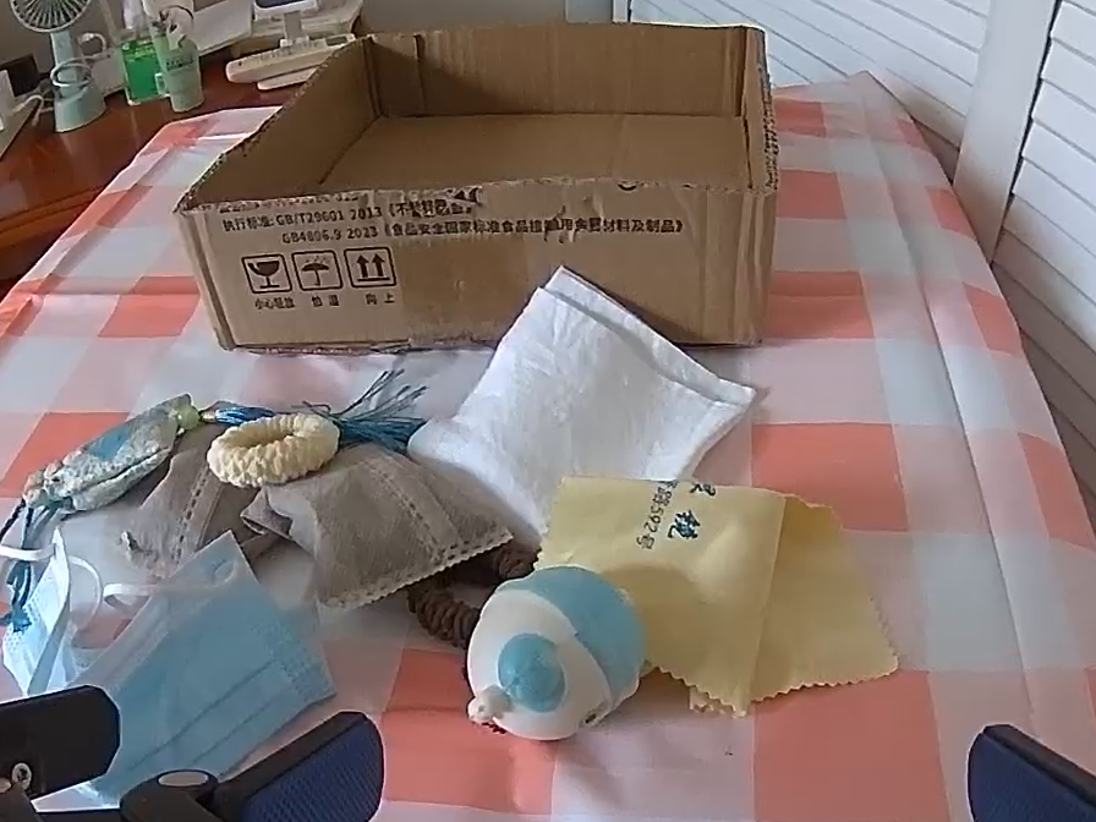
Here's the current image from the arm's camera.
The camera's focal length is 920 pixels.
Printed on a clear overhead transparency and flipped over, which side of the blue face mask would the round blue-and-white plush toy show up on, left or right? Format: JSON
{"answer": "left"}
If a vertical line is drawn on the image halfway between the blue face mask and the round blue-and-white plush toy, is the blue face mask to its right or left? Format: JSON
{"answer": "left"}
